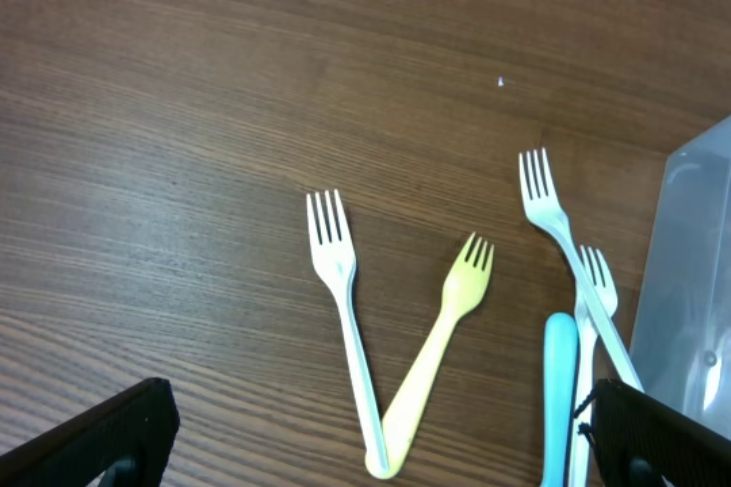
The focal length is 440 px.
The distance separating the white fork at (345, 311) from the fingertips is 168 millimeters.
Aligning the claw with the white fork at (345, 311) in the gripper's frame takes 24 millimeters left and 79 millimeters down.
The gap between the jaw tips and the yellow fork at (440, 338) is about 181 millimeters.
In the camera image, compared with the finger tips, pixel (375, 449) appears lower.
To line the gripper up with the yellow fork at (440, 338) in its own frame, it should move 34 millimeters right and 99 millimeters down.
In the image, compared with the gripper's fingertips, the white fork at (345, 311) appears higher.
